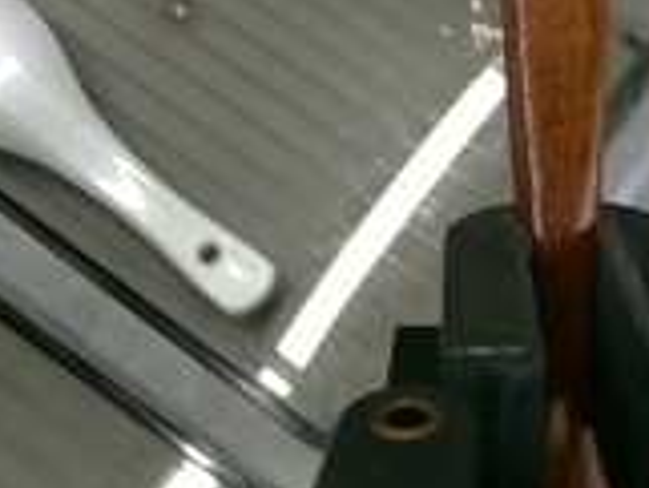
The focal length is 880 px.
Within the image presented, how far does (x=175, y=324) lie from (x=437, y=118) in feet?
0.302

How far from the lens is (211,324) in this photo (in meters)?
0.239

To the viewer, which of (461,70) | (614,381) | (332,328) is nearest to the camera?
(614,381)

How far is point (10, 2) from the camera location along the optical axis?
266mm

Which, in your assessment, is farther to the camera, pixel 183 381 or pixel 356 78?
pixel 356 78

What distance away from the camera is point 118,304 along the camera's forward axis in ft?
0.800

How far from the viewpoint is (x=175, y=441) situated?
23.3 centimetres

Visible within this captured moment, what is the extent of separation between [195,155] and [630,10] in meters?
0.138

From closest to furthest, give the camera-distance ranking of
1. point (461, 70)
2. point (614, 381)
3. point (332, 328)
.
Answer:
point (614, 381)
point (332, 328)
point (461, 70)

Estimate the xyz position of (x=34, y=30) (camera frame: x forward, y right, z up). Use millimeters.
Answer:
(262, -80, 60)

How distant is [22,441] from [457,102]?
146mm

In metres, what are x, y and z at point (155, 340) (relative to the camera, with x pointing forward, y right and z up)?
(0.240, -0.043, -0.025)

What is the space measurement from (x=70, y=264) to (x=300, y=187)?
0.064 meters

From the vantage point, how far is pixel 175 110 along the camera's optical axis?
261mm

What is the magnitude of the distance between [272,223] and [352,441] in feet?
0.592

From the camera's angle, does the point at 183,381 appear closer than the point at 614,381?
No

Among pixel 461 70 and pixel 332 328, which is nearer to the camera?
pixel 332 328

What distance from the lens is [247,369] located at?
0.771 ft

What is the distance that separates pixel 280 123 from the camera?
257 mm

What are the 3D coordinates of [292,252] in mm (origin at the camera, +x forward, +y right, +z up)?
(245, -8, -2)

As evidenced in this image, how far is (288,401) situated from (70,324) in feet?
0.200

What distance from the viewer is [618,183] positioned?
24.3 centimetres

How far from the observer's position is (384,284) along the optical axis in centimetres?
23.9
